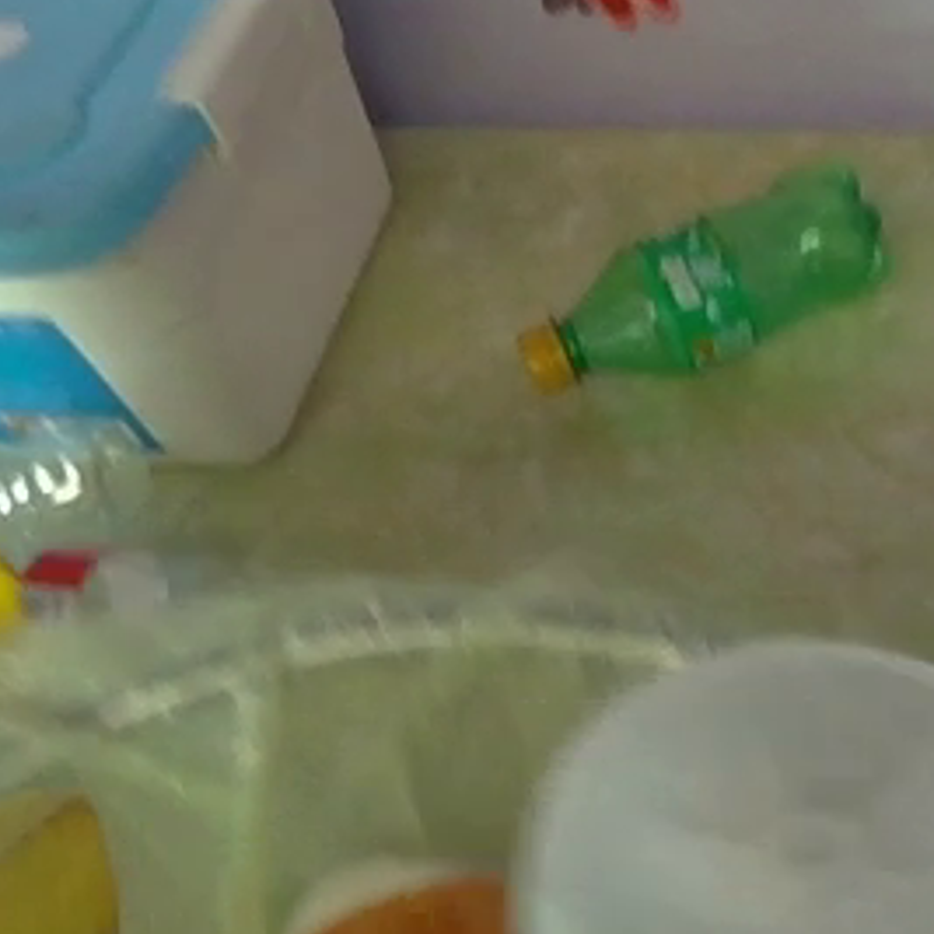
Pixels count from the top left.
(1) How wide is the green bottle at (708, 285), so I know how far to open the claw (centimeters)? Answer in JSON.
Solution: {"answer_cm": 5.9}
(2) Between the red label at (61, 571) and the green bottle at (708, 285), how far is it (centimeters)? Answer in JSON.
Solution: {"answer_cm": 27.9}
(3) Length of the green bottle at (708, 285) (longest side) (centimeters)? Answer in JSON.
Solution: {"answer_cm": 16.2}
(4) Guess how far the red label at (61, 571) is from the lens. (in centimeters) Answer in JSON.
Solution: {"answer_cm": 52.9}
